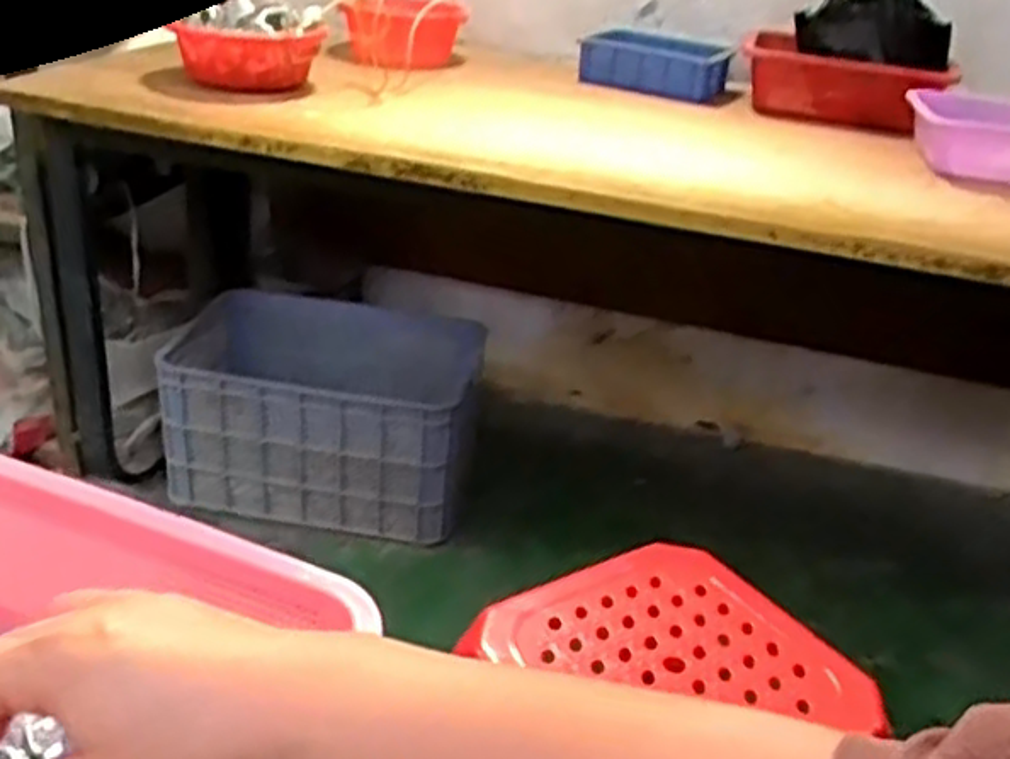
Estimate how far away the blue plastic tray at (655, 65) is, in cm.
162.4
